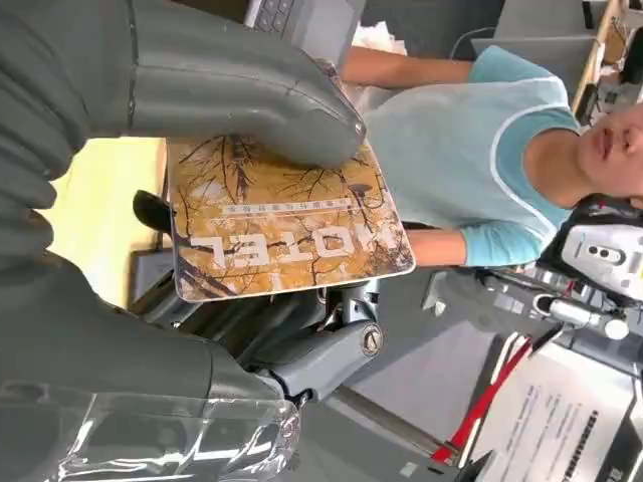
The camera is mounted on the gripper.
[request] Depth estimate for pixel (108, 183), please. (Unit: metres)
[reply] 0.405m.
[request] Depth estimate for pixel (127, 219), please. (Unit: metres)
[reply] 0.434m.
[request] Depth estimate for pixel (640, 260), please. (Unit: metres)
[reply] 1.565m.
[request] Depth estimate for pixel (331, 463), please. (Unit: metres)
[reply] 1.270m.
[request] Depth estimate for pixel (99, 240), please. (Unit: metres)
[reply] 0.418m.
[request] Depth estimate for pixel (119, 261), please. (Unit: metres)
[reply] 0.442m.
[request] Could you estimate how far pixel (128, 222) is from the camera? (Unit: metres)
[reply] 0.435m.
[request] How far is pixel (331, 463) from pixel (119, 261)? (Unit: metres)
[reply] 1.069m.
